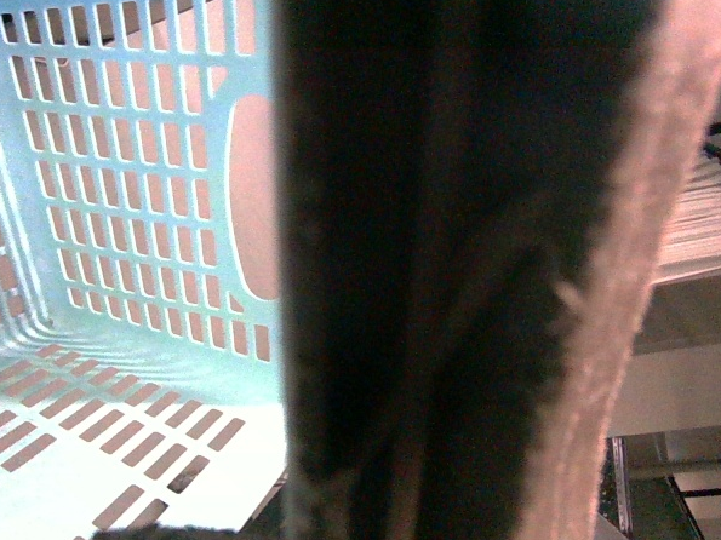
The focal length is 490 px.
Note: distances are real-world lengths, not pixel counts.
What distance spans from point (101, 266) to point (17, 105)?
10.4 cm

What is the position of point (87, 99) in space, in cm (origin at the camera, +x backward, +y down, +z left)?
(-27.0, -9.5, 15.2)

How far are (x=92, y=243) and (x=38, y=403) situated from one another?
0.337ft

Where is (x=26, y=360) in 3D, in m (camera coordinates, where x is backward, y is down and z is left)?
(-0.326, 0.061, 0.228)

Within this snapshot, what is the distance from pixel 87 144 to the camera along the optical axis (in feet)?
0.923

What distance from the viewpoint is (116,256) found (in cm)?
30.6

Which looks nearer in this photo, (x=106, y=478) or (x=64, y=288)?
(x=106, y=478)

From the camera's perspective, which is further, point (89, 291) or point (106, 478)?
point (89, 291)

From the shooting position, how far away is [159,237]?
0.953 ft

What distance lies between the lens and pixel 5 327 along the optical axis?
1.098ft

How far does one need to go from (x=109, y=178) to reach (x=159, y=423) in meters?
0.146

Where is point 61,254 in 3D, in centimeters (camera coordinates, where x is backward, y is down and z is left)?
(-31.9, -1.0, 19.8)

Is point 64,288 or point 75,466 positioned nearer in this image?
point 75,466

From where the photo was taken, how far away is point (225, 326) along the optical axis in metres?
0.299

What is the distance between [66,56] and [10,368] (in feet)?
0.673

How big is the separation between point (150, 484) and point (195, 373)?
0.262 feet

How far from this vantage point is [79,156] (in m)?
0.287

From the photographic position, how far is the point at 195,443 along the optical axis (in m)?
0.257

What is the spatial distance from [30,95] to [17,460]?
0.205 metres

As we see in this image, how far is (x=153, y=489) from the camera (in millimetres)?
234

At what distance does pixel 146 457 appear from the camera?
251mm
